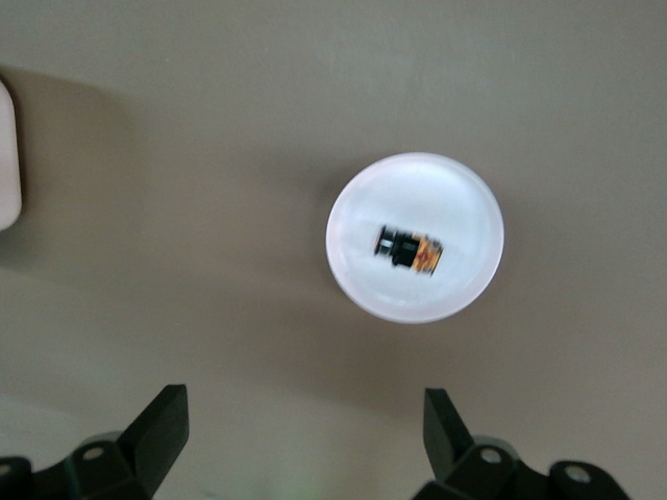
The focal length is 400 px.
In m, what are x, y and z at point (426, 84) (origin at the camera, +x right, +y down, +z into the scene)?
(0.089, -0.164, 0.395)

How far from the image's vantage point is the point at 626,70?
36.6cm

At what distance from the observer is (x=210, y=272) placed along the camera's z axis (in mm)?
494

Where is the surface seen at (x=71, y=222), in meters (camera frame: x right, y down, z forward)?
(-0.333, -0.037, 0.502)

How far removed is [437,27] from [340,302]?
0.30m

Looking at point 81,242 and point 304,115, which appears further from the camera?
point 81,242

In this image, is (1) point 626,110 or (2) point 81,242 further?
(2) point 81,242

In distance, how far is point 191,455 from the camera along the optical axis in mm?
592

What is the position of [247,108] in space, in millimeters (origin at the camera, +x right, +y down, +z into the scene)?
(-94, -152, 428)

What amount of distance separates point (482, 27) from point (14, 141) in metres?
0.53

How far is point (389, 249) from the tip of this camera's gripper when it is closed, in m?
0.29

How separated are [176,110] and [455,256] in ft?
1.13

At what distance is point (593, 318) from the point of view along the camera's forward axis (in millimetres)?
440

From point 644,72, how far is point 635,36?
32 mm

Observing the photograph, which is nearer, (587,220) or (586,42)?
(586,42)

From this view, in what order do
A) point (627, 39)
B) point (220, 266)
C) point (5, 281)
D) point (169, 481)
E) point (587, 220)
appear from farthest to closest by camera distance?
1. point (169, 481)
2. point (5, 281)
3. point (220, 266)
4. point (587, 220)
5. point (627, 39)

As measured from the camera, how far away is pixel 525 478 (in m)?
0.10

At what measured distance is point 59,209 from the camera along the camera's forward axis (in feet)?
1.64

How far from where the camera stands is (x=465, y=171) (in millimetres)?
400

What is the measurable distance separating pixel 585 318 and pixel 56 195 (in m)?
0.64

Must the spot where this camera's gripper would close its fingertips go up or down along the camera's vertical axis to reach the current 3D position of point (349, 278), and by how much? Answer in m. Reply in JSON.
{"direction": "up", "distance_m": 0.029}

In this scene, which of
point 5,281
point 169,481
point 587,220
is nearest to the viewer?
point 587,220

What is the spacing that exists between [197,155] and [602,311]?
0.48m

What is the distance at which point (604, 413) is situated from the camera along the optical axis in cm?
47.1

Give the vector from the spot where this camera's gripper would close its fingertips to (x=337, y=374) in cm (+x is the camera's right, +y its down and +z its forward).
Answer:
(1.2, 9.6, 34.7)

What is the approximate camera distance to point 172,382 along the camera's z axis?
0.56 m

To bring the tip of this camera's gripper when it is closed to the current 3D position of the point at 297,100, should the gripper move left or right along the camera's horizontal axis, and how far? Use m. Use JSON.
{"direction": "left", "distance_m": 0.029}
